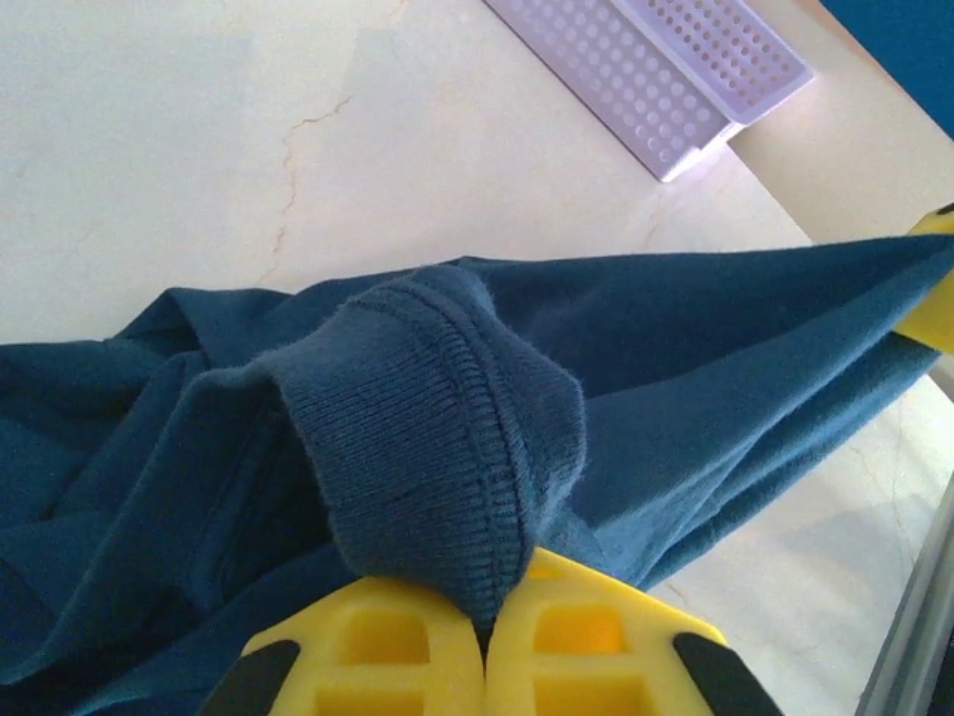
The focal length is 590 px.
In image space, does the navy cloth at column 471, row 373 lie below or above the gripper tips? above
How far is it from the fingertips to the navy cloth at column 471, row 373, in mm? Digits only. 39
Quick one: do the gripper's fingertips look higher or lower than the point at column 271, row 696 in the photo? higher
